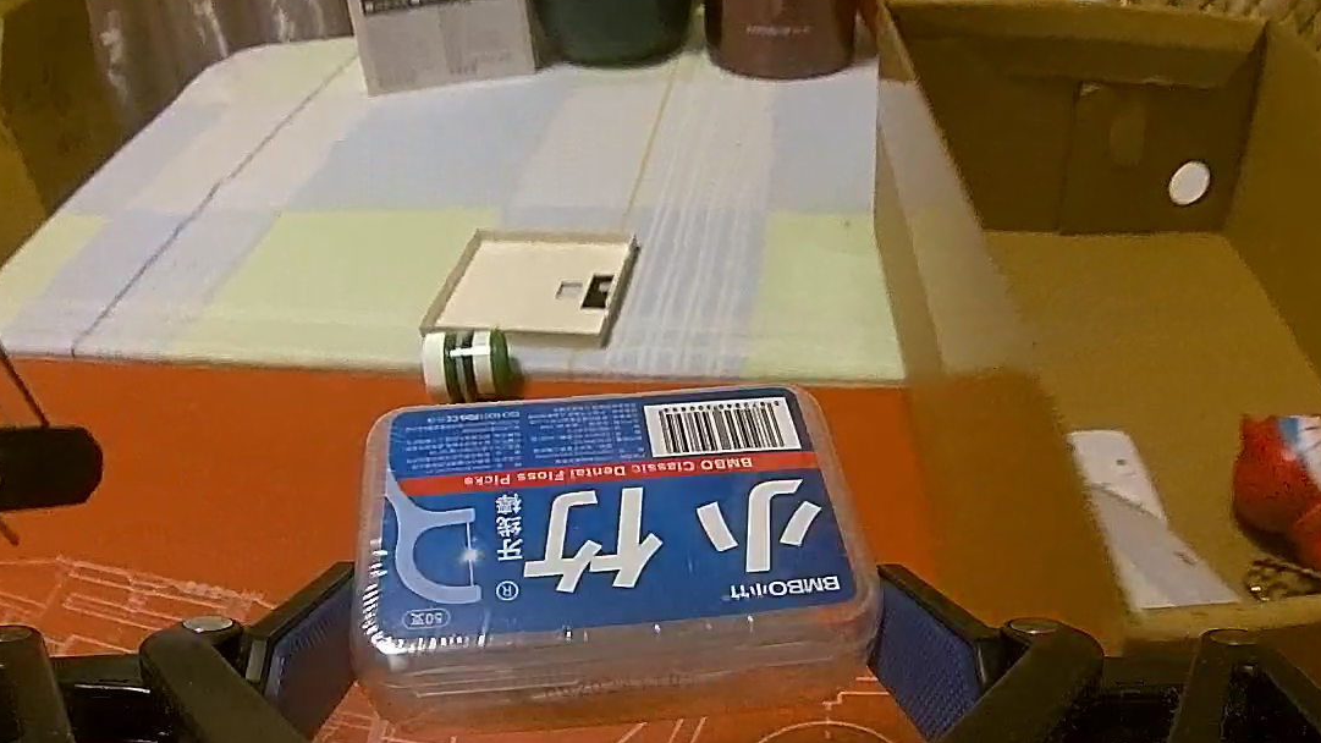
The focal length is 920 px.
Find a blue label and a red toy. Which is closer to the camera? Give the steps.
Blue label: at (625, 508), depth ≈ 13.2 cm
Red toy: at (1291, 493), depth ≈ 25.3 cm
Depths: 13.2 < 25.3
Closer to the camera: blue label
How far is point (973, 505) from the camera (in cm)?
24.1
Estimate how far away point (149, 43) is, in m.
1.625
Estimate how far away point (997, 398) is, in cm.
20.9
